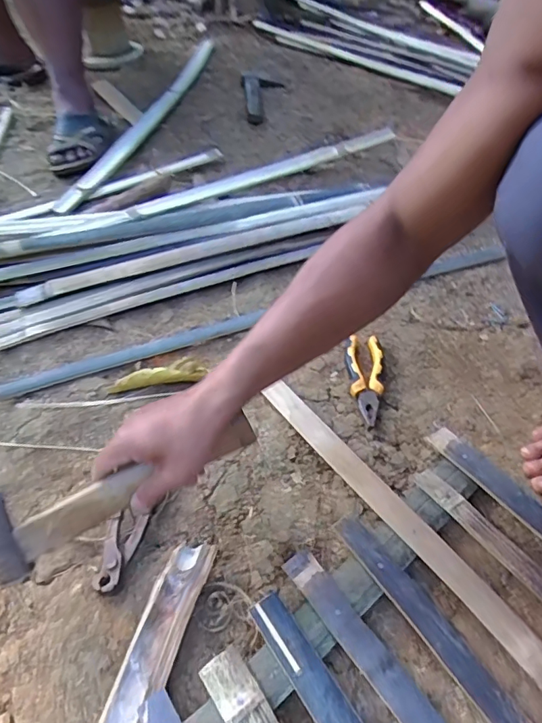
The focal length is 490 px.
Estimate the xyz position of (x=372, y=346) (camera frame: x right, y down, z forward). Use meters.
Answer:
(0.138, -0.021, 0.662)

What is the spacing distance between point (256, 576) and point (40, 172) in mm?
1011

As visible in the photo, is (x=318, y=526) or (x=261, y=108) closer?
(x=318, y=526)

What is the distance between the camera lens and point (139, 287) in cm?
75.4

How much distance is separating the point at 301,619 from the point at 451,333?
44.6 centimetres

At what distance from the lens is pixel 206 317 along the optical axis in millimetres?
742

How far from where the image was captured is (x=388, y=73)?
131.8cm

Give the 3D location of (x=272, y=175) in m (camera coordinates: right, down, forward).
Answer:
(0.003, -0.347, 0.908)

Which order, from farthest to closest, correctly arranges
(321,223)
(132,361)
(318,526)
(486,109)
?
1. (321,223)
2. (132,361)
3. (318,526)
4. (486,109)

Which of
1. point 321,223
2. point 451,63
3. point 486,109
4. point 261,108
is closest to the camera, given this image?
point 486,109

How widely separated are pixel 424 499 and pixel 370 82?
1142mm

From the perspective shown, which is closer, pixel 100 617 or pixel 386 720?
pixel 386 720

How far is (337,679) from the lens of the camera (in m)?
0.43

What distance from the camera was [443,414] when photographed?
612mm

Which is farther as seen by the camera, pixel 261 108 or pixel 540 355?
pixel 261 108

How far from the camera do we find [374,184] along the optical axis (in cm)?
90.5

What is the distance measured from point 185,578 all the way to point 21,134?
4.008 ft

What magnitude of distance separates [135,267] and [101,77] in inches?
38.09

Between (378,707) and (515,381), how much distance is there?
428mm

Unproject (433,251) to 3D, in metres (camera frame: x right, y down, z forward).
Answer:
(0.142, -0.096, 0.426)

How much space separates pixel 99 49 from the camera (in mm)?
1427

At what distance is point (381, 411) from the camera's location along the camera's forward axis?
23.92 inches

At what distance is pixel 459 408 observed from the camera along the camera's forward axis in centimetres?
61.6
